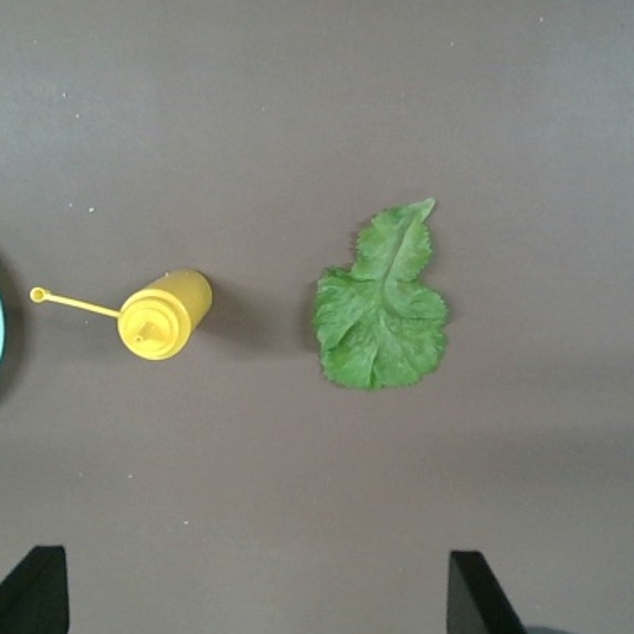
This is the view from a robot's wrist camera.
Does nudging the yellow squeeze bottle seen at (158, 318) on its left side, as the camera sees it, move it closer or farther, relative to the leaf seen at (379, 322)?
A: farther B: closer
B
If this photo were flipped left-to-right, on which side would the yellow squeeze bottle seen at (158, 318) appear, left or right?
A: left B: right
B
